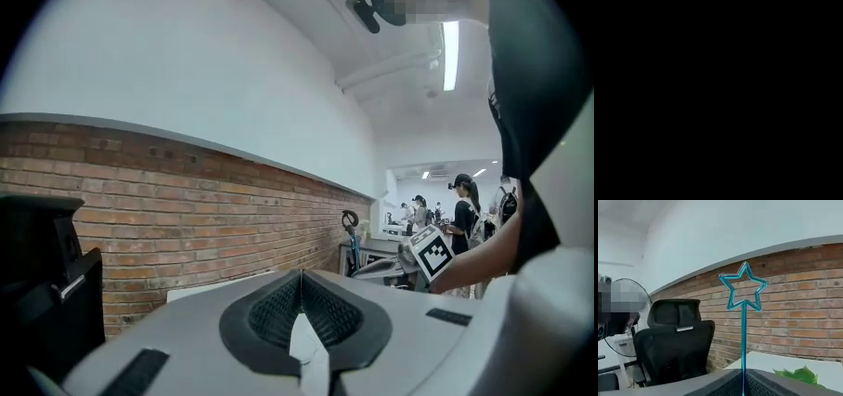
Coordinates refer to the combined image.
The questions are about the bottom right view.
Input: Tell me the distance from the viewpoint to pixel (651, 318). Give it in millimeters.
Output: 614 mm
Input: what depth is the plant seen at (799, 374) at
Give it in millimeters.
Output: 227 mm
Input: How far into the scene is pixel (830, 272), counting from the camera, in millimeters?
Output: 469 mm
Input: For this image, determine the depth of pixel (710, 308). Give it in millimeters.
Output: 1098 mm
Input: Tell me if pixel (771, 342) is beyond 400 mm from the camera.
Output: Yes
